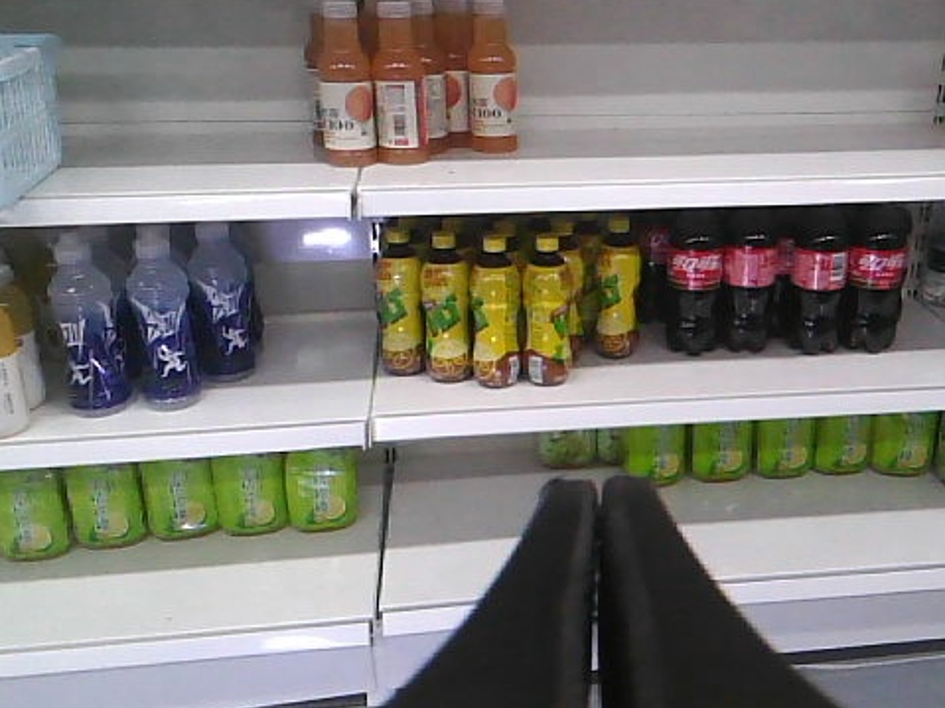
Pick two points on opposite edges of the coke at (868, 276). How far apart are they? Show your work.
True span ≈ 7.8 cm
Endpoints: (847, 274), (901, 281)
Span in the image = √((901 - 847)² + (281 - 274)²) = 54 px
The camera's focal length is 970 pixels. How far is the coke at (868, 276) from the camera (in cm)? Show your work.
Depth = focal length · true span / span in the image = 970 · 7.8 / 54 = 140.1 cm
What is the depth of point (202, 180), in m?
1.145
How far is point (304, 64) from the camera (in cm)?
140.0
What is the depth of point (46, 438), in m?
1.179
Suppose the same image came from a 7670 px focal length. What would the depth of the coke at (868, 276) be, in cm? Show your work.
Depth = focal length · true span / span in the image = 7670 · 7.8 / 54 = 1107.9 cm
